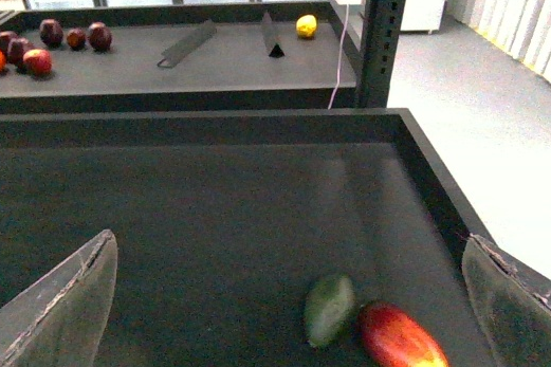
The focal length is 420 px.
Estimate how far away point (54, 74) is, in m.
1.210
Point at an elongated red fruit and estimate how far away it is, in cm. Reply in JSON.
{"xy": [397, 342], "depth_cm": 45.4}
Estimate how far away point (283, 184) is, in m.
0.781
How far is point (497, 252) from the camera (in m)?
0.090
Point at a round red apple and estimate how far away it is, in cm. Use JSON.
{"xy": [37, 59], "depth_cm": 120.3}
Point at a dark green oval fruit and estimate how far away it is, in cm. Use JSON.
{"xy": [331, 299], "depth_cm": 50.7}
